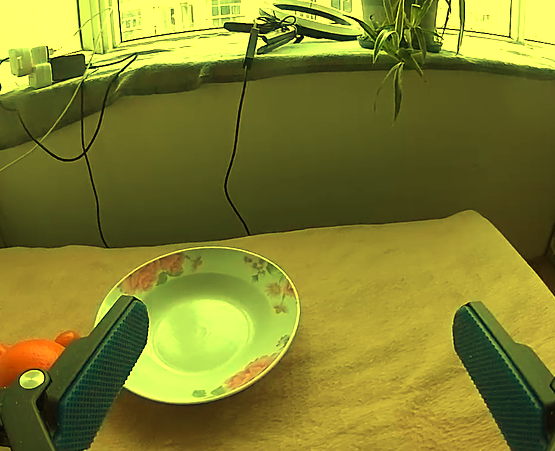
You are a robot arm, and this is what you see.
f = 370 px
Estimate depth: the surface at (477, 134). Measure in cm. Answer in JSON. {"estimate_cm": 55.4}
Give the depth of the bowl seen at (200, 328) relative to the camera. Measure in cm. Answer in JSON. {"estimate_cm": 32.2}
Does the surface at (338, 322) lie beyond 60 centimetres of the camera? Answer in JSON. {"estimate": false}
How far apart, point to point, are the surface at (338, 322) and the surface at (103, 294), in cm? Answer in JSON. {"estimate_cm": 24.9}
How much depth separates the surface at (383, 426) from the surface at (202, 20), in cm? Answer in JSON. {"estimate_cm": 92.3}
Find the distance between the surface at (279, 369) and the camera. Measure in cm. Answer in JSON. {"estimate_cm": 28.5}
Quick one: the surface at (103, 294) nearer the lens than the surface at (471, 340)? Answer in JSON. {"estimate": false}
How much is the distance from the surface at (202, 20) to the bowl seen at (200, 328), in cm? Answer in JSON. {"estimate_cm": 118.3}
